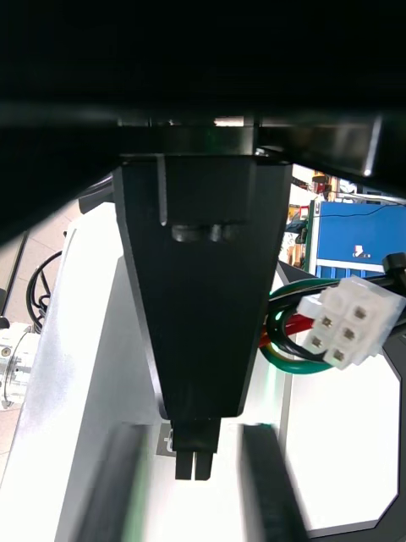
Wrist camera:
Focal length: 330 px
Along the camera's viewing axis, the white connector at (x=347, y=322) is 2.4 inches out.
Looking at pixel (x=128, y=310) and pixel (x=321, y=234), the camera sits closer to pixel (x=128, y=310).
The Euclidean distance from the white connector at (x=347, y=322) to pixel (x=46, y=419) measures 7.5 inches.
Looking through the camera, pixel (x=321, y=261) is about 96.6 inches away.
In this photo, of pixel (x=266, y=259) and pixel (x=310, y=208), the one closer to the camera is pixel (x=266, y=259).
